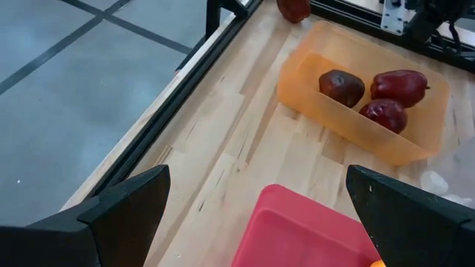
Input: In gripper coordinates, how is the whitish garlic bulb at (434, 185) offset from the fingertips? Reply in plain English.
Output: Estimate: 29.8 centimetres to the right, 14.6 centimetres down and 23.1 centimetres forward.
